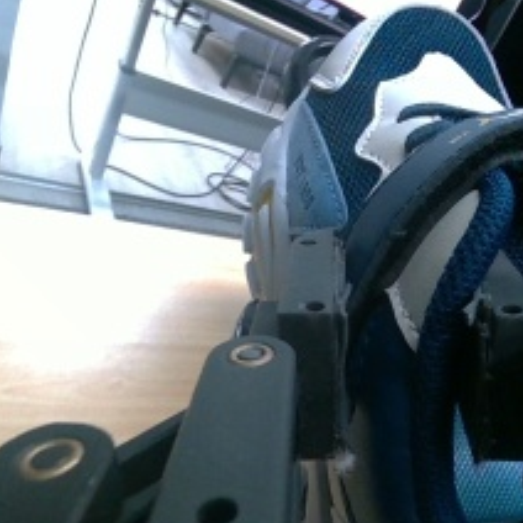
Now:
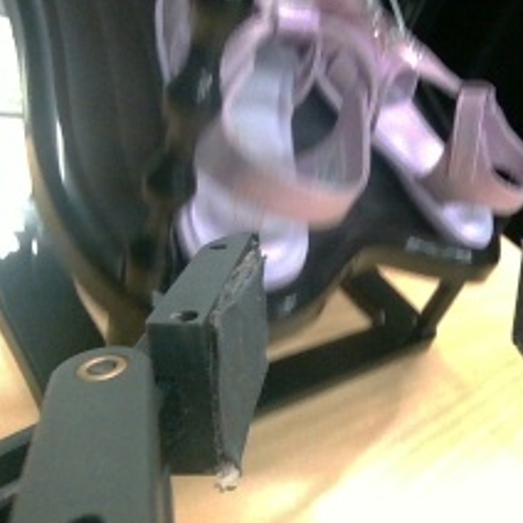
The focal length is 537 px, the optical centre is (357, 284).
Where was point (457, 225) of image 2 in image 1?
out of view
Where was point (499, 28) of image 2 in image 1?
out of view
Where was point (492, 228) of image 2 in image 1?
out of view
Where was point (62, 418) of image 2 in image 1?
on the gripper
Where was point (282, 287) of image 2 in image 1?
hidden
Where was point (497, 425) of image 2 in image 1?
out of view
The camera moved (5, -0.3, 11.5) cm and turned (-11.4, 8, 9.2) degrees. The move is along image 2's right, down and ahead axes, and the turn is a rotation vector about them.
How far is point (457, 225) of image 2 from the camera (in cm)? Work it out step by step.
Match in image 1: out of view, so can't triangulate
Depth ≈ 31.6 cm
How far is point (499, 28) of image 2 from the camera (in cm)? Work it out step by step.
Match in image 1: out of view, so can't triangulate
Depth ≈ 139.9 cm
